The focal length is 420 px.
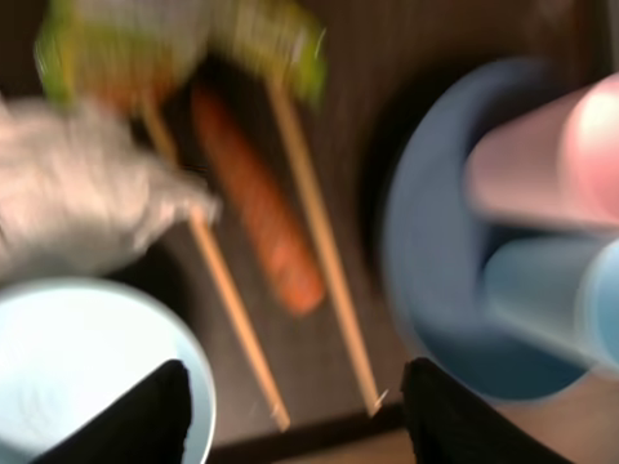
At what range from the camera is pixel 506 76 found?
0.829ft

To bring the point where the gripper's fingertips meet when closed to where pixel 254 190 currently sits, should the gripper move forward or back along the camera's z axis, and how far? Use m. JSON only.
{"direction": "forward", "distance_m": 0.123}

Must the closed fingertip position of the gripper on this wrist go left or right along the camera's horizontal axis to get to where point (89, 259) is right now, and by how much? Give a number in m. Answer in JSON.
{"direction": "left", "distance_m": 0.101}

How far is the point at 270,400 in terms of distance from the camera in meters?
0.245

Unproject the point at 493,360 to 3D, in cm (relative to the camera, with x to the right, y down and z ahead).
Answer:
(12.2, 8.5, 28.1)

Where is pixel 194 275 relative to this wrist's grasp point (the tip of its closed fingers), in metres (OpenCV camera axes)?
(-0.059, -0.010, 0.132)

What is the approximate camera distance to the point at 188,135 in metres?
0.223

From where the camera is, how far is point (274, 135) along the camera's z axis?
0.242 meters

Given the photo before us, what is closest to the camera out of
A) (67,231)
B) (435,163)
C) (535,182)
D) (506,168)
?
(67,231)

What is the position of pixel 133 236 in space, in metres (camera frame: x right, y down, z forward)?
(-0.087, 0.002, 0.203)

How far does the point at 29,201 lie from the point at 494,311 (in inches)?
11.09

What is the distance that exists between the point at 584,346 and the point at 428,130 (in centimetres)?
14.4

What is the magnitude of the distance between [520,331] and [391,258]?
121 mm

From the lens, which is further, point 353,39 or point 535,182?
point 353,39

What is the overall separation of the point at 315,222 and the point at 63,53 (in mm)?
152

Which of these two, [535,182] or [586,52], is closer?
[535,182]

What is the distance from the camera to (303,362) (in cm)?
25.2

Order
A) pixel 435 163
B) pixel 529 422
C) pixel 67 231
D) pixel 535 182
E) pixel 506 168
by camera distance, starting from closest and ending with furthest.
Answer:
pixel 67 231 < pixel 535 182 < pixel 506 168 < pixel 435 163 < pixel 529 422

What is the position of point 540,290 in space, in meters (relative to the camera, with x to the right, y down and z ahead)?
(0.132, 0.034, 0.244)

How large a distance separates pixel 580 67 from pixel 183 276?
33.5cm

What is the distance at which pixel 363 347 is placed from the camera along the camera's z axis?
26.7 cm

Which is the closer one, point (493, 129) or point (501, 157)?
point (501, 157)

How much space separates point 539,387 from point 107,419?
0.276 metres

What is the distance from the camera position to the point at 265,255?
0.222 m

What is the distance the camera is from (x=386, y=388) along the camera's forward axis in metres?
0.274

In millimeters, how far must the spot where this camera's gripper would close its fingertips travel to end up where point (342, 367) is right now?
176

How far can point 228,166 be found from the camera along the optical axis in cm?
21.8
